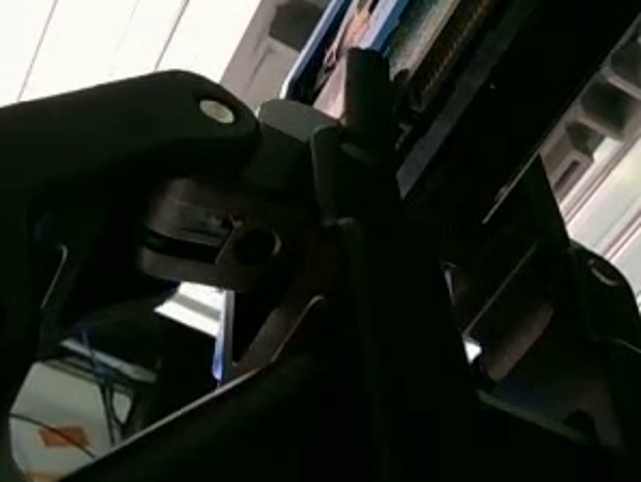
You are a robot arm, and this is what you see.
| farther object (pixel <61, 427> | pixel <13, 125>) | pixel <61, 427> |
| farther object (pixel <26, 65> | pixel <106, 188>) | pixel <26, 65> |
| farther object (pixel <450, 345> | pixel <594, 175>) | pixel <594, 175> |
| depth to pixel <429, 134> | 13.2 centimetres |
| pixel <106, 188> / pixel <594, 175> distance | 44.8 centimetres |
